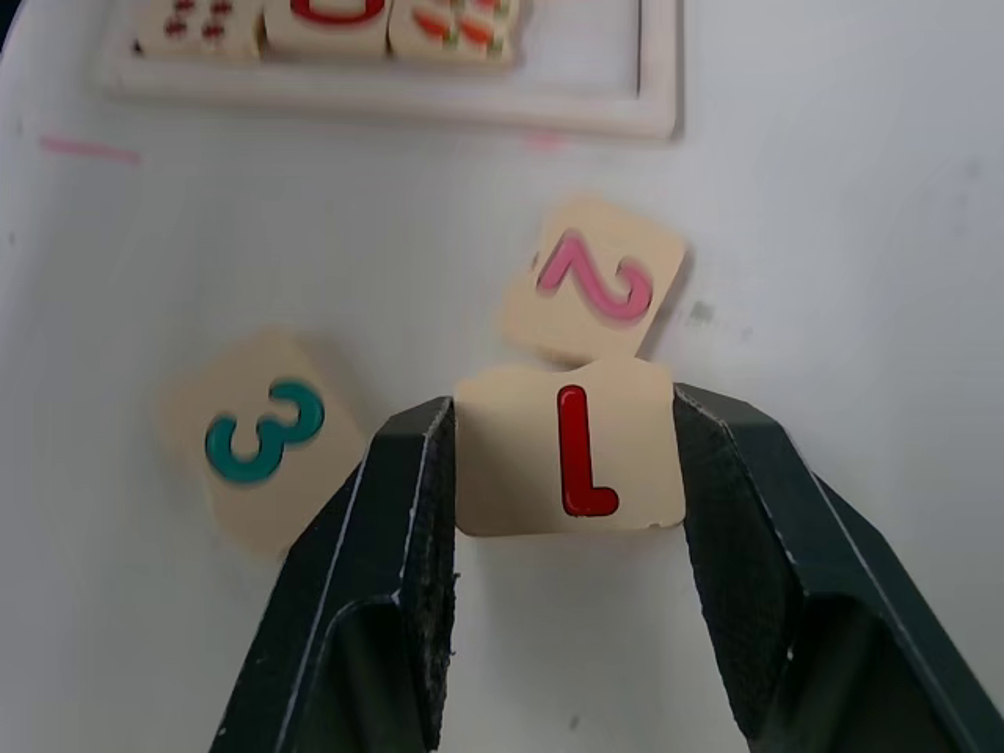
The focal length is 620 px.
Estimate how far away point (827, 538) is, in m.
0.063
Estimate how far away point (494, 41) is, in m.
0.135
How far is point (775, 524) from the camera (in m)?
0.064
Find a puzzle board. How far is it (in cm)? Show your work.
Pixel: (593, 71)
Edges: (98, 69), (676, 69)
Span in the image = 676 - 98 = 578 px
Actual span ≈ 13.0 cm
Distance = focal length · actual span / span in the image = 620 · 13.0 / 578 = 13.9 cm
